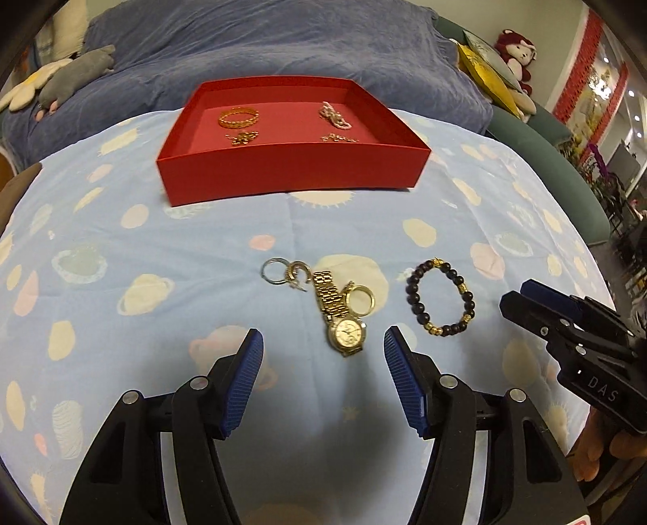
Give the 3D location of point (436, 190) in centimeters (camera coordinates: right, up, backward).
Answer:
(12.9, 9.4, -26.1)

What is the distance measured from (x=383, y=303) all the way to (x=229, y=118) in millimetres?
313

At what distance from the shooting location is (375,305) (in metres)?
0.17

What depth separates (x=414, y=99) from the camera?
0.75 m

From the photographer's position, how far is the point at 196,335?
0.13 m

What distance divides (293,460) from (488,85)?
1.54 metres

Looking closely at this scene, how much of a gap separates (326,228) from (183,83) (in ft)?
2.55

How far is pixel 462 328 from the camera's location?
16.4cm

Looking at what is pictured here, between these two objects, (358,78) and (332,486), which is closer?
(332,486)

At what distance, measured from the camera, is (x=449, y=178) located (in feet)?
0.92

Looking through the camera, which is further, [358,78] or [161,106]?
[358,78]

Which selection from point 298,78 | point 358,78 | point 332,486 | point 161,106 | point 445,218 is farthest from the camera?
point 358,78

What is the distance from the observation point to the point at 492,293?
191 millimetres

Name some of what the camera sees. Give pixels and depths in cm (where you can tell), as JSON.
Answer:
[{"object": "gold bracelet", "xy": [238, 118]}, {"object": "gold ring", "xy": [361, 299]}, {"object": "blue patterned cloth", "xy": [121, 250], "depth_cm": 15.1}, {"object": "red tray", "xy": [290, 173], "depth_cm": 19.4}, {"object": "gold watch", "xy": [343, 323], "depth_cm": 14.7}]

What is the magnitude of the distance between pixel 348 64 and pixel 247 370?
96.5 cm

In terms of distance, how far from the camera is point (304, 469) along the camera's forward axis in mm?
102

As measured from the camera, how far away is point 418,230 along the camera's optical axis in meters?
0.22

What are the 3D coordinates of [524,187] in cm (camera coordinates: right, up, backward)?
(39.1, 16.5, -35.5)
